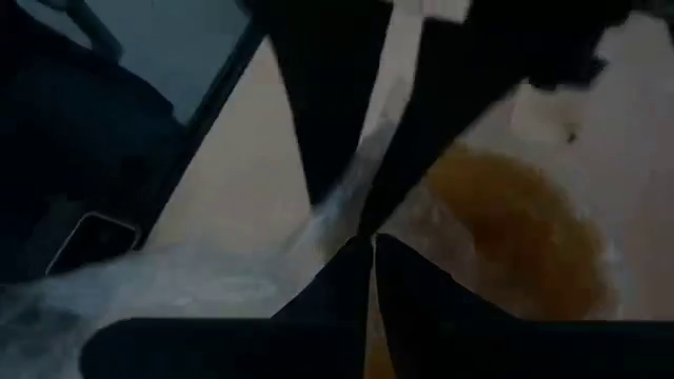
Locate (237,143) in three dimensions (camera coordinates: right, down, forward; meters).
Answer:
(-0.073, -0.035, 0.250)

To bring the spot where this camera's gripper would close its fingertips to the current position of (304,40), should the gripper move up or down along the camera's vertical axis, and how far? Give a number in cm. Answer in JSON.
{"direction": "up", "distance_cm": 5.6}

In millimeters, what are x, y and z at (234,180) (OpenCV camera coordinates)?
(-71, -7, 237)

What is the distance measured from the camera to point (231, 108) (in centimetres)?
26.3

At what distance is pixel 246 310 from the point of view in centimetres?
19.9

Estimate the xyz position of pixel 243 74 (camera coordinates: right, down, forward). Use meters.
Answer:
(-0.076, -0.095, 0.276)

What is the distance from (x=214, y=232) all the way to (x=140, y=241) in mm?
47

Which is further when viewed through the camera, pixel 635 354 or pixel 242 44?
pixel 242 44

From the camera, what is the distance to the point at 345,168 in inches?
3.96

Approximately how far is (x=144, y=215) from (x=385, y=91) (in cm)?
18.9

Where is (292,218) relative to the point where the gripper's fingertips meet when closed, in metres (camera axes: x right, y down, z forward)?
(-0.040, -0.001, 0.112)

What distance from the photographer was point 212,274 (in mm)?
208

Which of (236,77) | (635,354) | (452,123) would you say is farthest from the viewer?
(236,77)

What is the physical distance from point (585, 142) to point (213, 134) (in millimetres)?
258

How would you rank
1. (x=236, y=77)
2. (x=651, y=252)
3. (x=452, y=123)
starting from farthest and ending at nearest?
(x=236, y=77), (x=651, y=252), (x=452, y=123)

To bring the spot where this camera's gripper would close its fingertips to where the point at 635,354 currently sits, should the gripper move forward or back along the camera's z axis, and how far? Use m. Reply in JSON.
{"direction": "back", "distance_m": 0.075}

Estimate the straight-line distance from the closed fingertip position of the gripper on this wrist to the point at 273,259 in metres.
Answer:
0.12

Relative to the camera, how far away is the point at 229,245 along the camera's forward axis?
21.6 cm

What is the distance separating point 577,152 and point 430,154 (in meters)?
0.18

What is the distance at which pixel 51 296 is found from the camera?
195 millimetres

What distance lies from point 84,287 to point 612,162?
1.090 feet

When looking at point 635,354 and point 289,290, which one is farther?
point 289,290

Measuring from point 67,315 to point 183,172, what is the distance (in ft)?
0.35

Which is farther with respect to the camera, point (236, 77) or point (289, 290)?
point (236, 77)

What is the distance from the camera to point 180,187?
23.7 cm

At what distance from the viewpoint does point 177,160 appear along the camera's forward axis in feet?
0.81

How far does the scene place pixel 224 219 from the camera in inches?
8.83
